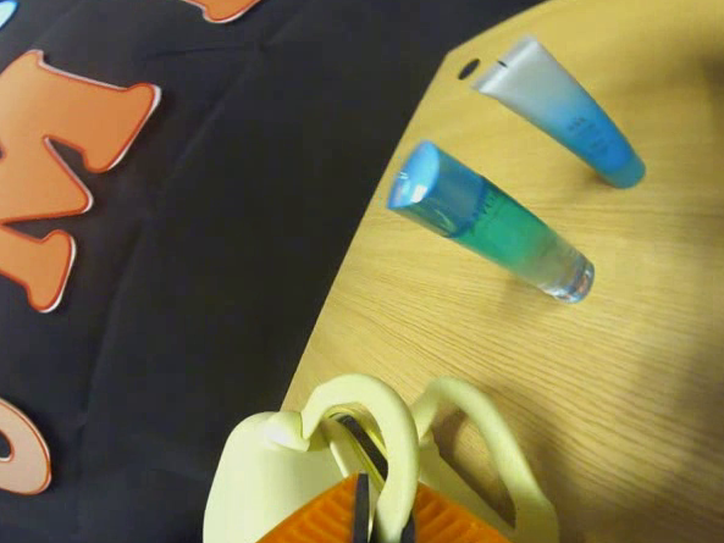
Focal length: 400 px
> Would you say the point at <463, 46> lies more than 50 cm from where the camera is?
Yes.
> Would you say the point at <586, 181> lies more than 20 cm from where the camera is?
Yes.
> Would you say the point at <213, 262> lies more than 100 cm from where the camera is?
No.
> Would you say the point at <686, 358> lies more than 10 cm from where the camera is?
Yes.
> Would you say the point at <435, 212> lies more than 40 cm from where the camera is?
No.
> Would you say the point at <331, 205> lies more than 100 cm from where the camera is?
No.
